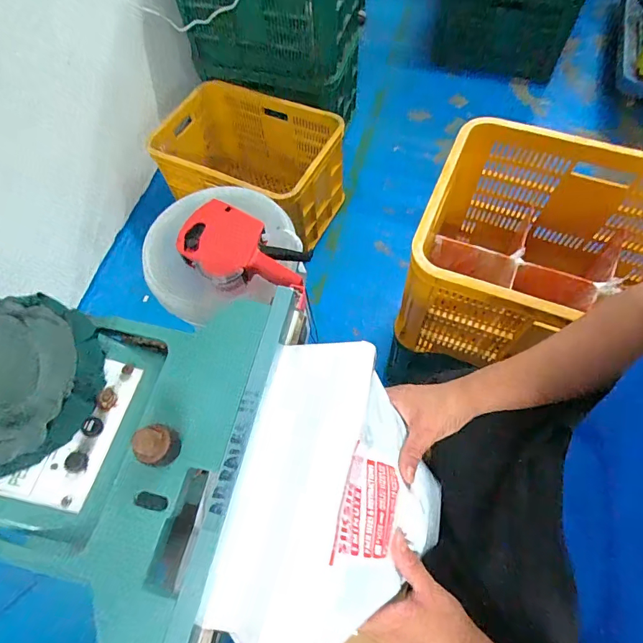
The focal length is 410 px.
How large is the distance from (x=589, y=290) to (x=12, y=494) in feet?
2.847

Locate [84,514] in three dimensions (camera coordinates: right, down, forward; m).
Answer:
(-0.197, 0.161, 0.339)

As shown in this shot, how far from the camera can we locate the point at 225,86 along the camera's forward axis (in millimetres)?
1251

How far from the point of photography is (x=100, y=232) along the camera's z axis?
1.278 metres

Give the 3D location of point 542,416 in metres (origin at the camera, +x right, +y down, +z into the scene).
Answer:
(0.225, 0.096, 0.413)

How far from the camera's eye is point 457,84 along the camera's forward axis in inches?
61.89

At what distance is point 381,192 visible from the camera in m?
1.447

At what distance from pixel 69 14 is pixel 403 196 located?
1.071 meters

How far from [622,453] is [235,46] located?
1.443 metres

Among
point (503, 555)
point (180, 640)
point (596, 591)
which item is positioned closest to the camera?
point (596, 591)

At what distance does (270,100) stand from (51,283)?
86.9cm

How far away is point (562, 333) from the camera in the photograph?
1.335 ft

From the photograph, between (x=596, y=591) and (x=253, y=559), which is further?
(x=253, y=559)

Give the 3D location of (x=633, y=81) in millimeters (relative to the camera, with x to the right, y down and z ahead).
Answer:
(1054, -812, 1374)

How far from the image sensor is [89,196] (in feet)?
4.091

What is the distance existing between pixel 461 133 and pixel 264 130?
79.3 centimetres

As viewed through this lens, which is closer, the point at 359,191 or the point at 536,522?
the point at 536,522

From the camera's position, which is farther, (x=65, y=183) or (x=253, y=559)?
(x=65, y=183)

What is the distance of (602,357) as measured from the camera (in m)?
0.391

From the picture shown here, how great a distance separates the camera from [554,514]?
15.48 inches

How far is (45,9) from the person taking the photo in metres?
1.030

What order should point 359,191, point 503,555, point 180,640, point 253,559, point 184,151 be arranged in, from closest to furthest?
1. point 180,640
2. point 253,559
3. point 503,555
4. point 184,151
5. point 359,191

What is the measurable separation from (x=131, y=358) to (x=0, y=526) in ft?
0.540
